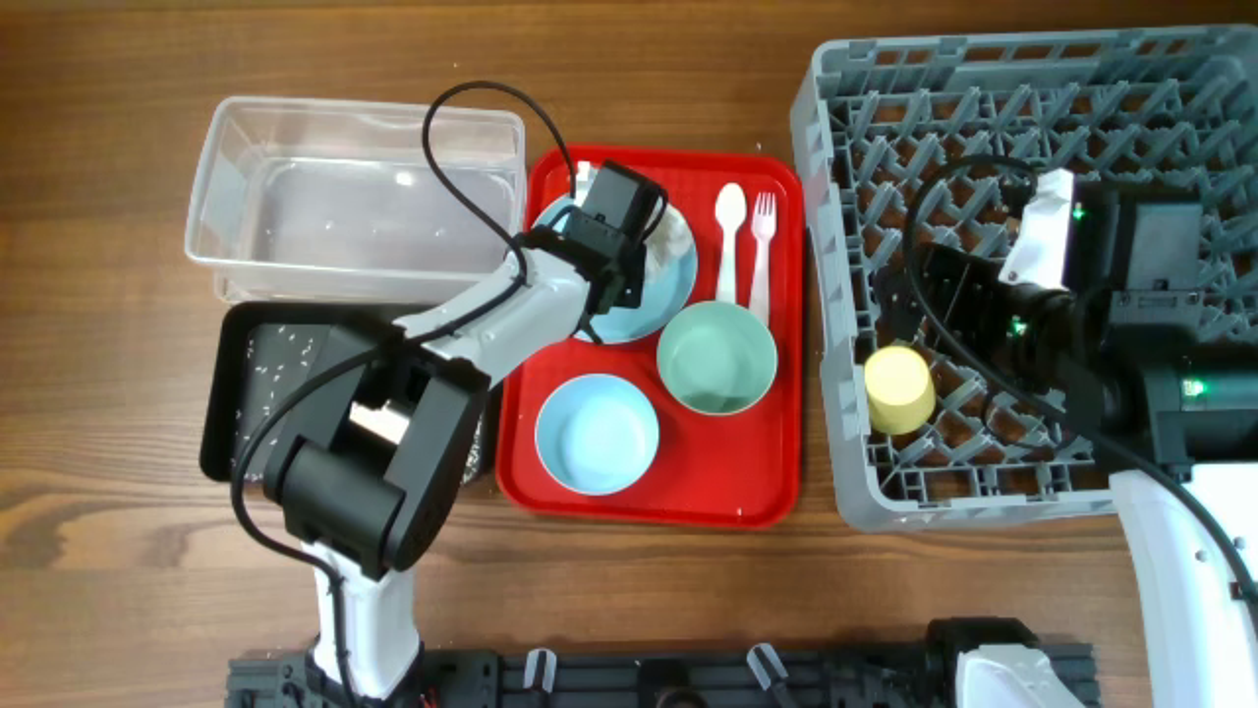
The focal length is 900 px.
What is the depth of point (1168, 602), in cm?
42.5
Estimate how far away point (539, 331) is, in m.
0.61
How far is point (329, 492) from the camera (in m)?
0.49
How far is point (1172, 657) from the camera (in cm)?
42.2
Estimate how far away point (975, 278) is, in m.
0.58
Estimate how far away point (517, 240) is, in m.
0.66
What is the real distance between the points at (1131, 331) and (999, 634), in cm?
31.6
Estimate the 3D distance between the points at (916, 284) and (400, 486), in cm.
35.3
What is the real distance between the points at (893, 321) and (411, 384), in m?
0.32
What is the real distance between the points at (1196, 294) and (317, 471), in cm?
47.9
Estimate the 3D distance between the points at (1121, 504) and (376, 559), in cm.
39.2
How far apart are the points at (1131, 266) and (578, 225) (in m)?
0.40
